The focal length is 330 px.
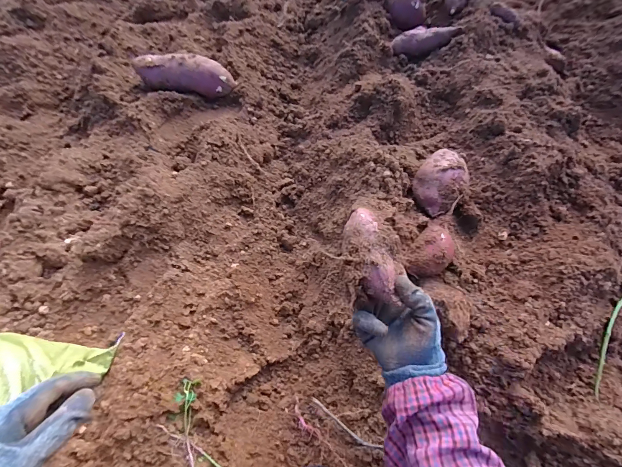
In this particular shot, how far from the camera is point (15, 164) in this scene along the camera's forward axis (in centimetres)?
105.5

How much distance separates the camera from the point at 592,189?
713mm

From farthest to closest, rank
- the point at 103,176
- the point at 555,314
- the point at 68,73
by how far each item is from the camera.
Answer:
1. the point at 68,73
2. the point at 103,176
3. the point at 555,314

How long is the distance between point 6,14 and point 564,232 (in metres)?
2.051

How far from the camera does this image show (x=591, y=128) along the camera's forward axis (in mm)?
985

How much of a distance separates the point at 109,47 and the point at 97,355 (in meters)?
0.957

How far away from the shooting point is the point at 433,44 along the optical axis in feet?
3.418

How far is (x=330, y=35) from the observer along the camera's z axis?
3.941 ft

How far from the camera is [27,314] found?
69.3 cm

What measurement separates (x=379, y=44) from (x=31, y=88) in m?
1.247

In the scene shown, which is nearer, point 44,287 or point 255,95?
point 44,287

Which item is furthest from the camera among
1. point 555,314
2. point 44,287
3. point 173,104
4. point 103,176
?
point 173,104

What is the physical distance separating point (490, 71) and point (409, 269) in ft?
2.165

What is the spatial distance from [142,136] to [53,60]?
74.3 cm

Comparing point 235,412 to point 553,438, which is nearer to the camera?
point 553,438

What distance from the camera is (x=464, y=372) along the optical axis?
57.3 cm

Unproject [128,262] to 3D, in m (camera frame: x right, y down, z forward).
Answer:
(-0.423, 0.067, 0.772)

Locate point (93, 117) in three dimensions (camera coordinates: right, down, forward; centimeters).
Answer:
(-66.1, -35.3, 101.5)

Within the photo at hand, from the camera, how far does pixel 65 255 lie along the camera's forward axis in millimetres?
745

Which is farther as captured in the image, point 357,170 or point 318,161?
point 318,161

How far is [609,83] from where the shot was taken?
0.978 m

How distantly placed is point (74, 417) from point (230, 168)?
2.264ft

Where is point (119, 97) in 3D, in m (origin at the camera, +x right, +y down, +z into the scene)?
(-0.576, -0.410, 1.004)
